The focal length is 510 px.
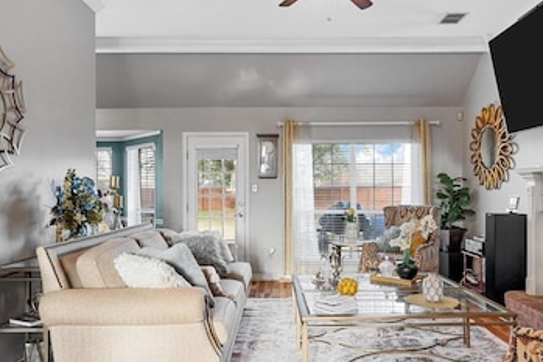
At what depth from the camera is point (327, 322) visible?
291 cm

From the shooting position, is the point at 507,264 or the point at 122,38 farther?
the point at 122,38

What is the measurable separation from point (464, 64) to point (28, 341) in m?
5.68

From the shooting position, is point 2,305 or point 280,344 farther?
point 280,344

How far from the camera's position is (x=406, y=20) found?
5.21m

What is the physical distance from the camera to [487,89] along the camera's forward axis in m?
6.13

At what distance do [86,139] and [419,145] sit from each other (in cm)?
434

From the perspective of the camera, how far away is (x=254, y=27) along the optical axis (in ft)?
17.8

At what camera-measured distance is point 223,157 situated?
7057mm

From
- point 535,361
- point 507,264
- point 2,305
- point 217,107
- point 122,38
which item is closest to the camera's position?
point 535,361

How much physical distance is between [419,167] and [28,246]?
501 centimetres

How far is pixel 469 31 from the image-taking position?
5622mm

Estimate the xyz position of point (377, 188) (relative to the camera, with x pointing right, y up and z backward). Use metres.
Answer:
(1.47, -0.11, -6.99)

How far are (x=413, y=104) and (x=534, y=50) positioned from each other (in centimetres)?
300

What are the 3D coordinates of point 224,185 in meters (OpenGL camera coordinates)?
(-0.64, -0.07, -7.06)

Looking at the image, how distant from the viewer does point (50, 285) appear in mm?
2781

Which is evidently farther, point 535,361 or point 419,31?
point 419,31

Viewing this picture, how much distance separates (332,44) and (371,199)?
2.24m

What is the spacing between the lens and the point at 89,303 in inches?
103

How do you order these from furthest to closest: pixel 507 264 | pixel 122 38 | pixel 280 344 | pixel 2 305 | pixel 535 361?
pixel 122 38, pixel 507 264, pixel 280 344, pixel 2 305, pixel 535 361

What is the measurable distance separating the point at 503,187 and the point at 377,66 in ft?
7.00

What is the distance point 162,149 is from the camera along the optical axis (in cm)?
712

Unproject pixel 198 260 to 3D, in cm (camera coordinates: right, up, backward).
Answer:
(-65, -71, -452)
